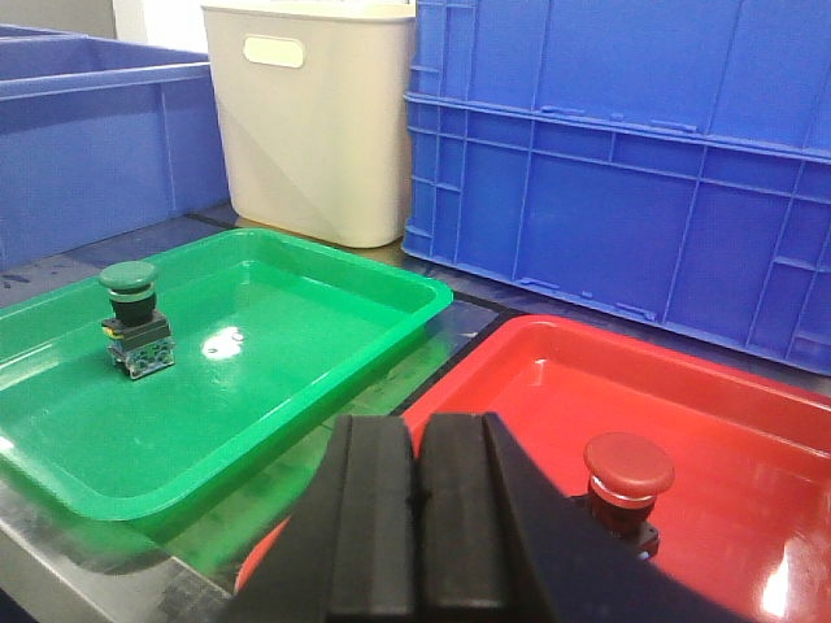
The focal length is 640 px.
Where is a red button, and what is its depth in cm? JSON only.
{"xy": [632, 470], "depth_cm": 27.1}
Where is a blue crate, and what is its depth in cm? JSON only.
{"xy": [694, 236], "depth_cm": 50.5}
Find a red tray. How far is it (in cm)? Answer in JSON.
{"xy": [743, 519], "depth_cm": 35.1}
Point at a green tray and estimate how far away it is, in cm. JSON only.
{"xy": [120, 447], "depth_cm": 38.6}
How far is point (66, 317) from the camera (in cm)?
50.2
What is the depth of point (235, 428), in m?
0.401
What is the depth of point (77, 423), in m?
0.404
